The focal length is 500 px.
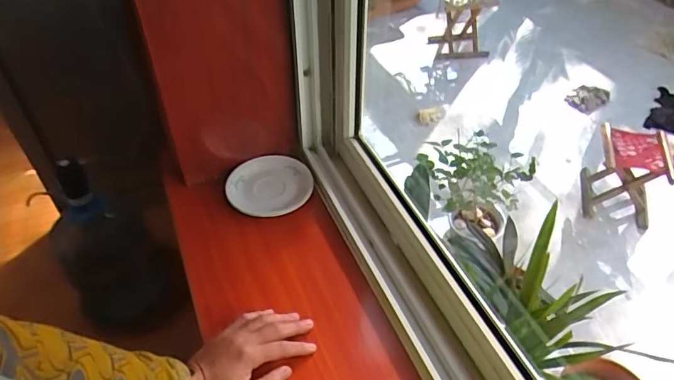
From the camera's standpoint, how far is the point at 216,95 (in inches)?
48.70

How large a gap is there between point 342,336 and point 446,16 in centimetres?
239.0

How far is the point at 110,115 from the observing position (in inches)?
57.20

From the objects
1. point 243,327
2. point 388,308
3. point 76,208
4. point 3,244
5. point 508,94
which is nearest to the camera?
point 243,327

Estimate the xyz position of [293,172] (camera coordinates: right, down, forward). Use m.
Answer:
(-0.076, -0.031, 0.869)

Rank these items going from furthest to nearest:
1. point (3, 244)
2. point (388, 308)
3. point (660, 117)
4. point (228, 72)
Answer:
1. point (660, 117)
2. point (3, 244)
3. point (228, 72)
4. point (388, 308)

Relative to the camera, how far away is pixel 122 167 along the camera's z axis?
1.599 meters

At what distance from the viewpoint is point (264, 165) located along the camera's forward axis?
2.879 ft

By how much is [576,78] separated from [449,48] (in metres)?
0.681

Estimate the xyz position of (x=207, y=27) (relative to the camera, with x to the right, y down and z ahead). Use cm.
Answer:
(-27.7, -34.7, 107.6)

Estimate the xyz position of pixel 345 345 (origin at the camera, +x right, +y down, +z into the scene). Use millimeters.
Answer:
(11, 206, 665)

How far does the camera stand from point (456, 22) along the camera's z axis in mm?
2716

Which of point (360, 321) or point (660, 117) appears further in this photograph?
point (660, 117)

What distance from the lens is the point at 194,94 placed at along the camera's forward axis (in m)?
1.225

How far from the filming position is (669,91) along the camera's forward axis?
2.412 m

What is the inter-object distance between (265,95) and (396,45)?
1.650m

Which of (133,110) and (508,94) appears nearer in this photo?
(133,110)

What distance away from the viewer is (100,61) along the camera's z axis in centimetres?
129.6

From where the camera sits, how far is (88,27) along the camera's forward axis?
1200mm

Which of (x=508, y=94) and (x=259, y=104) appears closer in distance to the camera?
(x=259, y=104)

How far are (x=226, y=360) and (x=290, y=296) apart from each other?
13.7cm

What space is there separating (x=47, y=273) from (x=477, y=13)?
2305 mm

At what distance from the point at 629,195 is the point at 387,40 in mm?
1411
